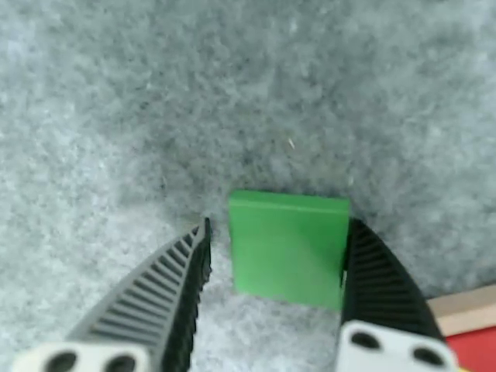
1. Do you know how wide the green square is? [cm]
3.4
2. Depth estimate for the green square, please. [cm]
10.7
